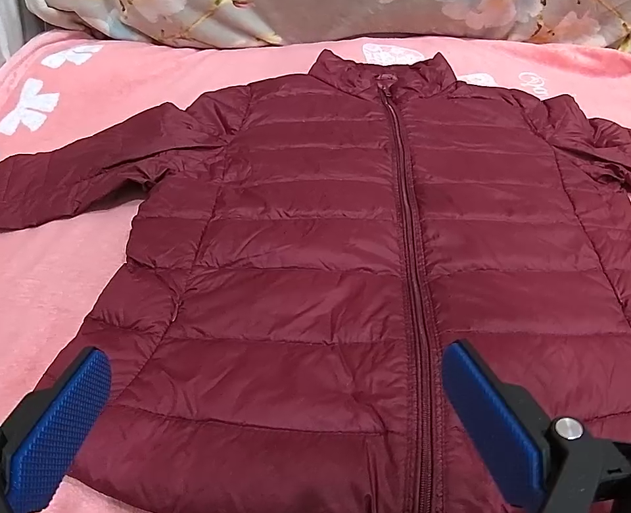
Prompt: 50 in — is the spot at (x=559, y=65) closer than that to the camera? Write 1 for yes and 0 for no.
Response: 1

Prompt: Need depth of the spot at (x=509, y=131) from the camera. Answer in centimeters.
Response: About 43.1 cm.

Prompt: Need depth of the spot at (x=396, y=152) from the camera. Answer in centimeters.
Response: About 41.2 cm.

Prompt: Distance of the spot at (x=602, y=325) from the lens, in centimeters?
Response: About 23.7 cm.

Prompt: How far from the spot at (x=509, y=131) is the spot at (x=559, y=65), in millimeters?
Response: About 355 mm.

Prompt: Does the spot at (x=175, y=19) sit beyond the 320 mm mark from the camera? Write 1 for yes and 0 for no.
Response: 1

